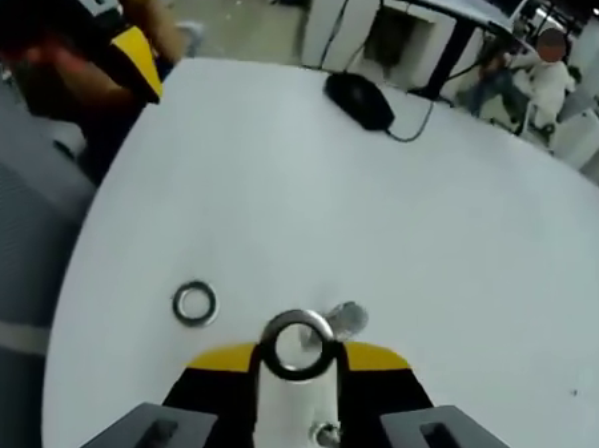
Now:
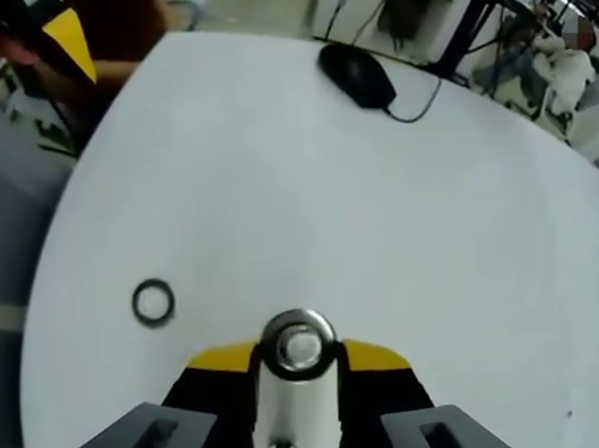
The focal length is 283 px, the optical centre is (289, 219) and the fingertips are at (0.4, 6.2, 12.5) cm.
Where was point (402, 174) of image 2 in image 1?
[404, 186]
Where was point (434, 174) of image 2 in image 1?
[432, 185]
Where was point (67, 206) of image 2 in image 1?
[97, 215]
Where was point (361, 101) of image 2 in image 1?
[364, 123]
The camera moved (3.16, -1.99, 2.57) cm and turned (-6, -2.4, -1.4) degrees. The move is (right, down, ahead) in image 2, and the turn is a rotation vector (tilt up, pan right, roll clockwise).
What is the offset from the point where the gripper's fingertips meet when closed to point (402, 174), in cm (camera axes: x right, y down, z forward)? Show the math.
Match in image 1: (404, 186)
Lens distortion: too large to triangulate
Estimated depth: about 25.3 cm
Right of the camera: about 10.8 cm
Down from the camera: about -4.3 cm
From the fingertips = (right, down, depth) - fingertips = (10.8, -4.3, 25.3) - (0.4, 6.2, 12.5) = (10.4, -10.5, 12.8) cm
If I closed now, would that point be between the fingertips? no
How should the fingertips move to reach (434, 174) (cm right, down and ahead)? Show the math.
Match in image 1: (432, 185)
Lens distortion: too large to triangulate
Estimated depth: about 25.9 cm
Right of the camera: about 14.8 cm
Down from the camera: about -4.6 cm
From the fingertips = (right, down, depth) - fingertips = (14.8, -4.6, 25.9) - (0.4, 6.2, 12.5) = (14.4, -10.8, 13.4) cm
If I closed now, would that point be between the fingertips? no
